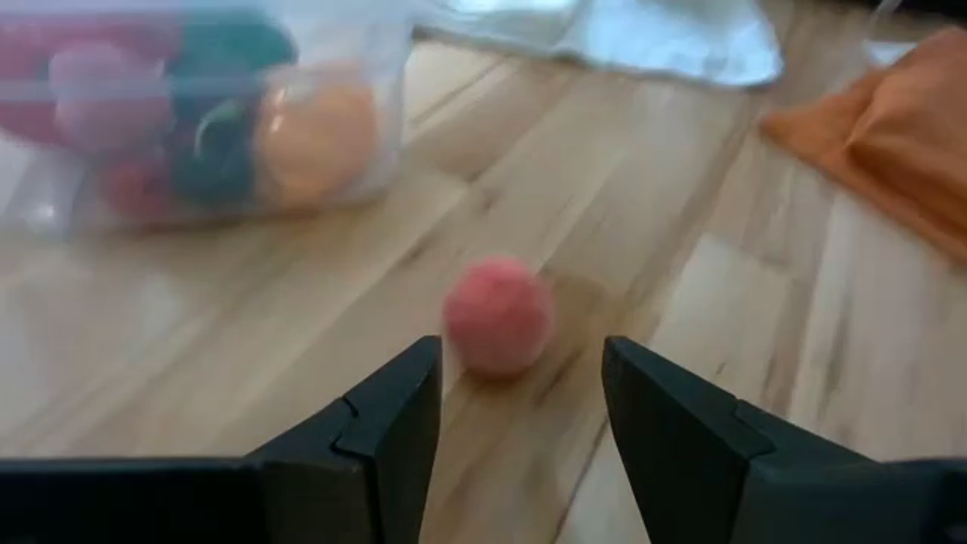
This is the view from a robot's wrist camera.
Tell me which way, left or right, the TCP should go for the round pink toy fruit near [112, 112]. Left.
Determine how far the end effector tips are from the small pink round fruit near [499, 304]. Roughly 2.5 centimeters.
How much approach distance remains between the fingertips and the round pink toy fruit near [112, 112]? Roughly 5.9 centimeters.
In the gripper's camera frame: up or down to point at the round pink toy fruit near [112, 112]? Up.
